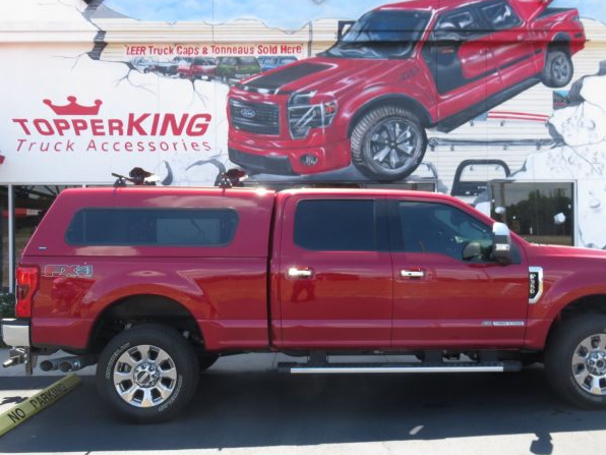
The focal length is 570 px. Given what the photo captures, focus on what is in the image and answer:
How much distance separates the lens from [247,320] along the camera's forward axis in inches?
204

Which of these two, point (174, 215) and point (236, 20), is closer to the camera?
point (174, 215)

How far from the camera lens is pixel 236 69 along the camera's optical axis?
1000 centimetres

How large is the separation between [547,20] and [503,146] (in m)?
2.30

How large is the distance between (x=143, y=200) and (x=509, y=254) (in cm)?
343

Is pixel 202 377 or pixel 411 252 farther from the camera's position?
pixel 202 377

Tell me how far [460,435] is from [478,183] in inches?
237

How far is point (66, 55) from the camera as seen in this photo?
32.7 ft

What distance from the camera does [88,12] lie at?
992cm

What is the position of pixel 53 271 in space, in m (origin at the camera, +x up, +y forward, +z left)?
(-0.39, 5.18, 2.24)

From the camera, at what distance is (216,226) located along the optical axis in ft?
17.6

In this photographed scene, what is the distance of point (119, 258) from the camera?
5.22m

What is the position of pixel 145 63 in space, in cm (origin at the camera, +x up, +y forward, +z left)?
(284, 1001, 272)

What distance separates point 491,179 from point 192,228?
6.33 metres

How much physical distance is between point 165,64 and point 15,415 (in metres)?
6.56

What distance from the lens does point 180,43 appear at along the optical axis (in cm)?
1000

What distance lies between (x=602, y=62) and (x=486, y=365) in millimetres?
7251

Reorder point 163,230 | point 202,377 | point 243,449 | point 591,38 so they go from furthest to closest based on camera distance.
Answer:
point 591,38, point 202,377, point 163,230, point 243,449

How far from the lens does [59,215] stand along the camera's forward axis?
17.6 ft

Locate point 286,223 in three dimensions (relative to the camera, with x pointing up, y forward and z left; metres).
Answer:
(0.04, 5.34, 0.16)

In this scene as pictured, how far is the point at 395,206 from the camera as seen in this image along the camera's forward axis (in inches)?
214

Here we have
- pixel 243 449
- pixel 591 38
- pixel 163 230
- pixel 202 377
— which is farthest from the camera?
pixel 591 38

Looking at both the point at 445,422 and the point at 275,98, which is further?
the point at 275,98
